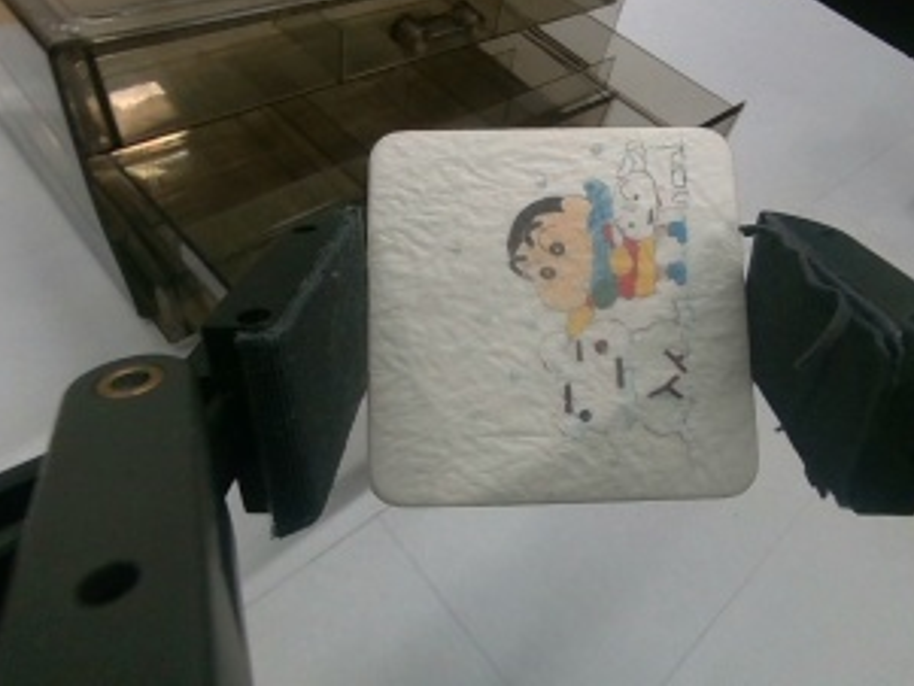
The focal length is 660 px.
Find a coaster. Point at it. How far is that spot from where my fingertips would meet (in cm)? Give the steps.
Where the fingertips would meet: at (542, 293), depth ≈ 10.8 cm
Coaster: at (560, 314), depth ≈ 10.7 cm
Forward = object depth - fingertip depth = 10.7 - 10.8 = -0.1 cm
Right of the fingertips ≈ 0.3 cm
Down from the fingertips ≈ 0.3 cm
Distance = √(forward² + right² + down²) = √((-0.1)² + 0.3² + 0.3²) = 0.4 cm
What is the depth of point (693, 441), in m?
0.104
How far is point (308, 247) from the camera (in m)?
0.094
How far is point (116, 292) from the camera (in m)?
0.234
